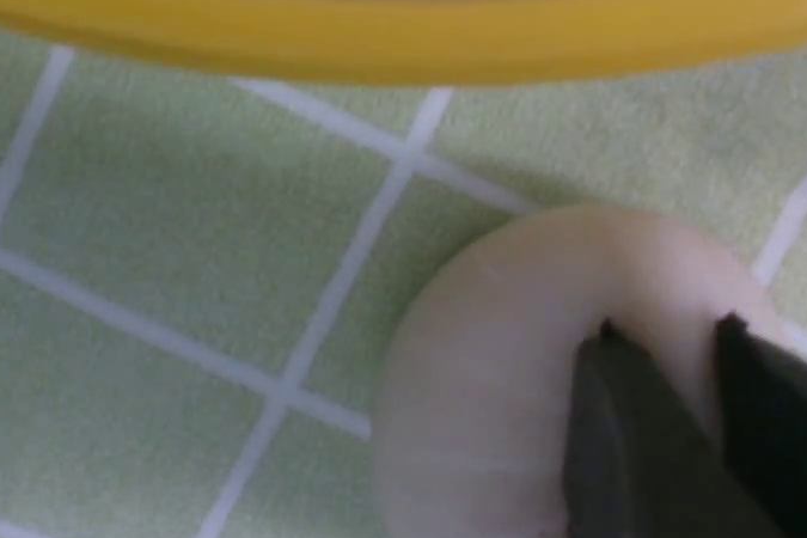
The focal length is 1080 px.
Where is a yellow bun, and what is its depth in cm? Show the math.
Location: (588, 263)
Edge pixels: (387, 528), (709, 238)
Span in pixels = √((709 − 387)² + (528 − 238)²) = 433 px
Real span ≈ 5.3 cm
Depth = focal length × real span ÷ span in pixels = 1080 × 5.3 ÷ 433 = 13.2 cm
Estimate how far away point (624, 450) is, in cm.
9.1
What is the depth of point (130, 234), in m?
0.15
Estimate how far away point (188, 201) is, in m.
0.15
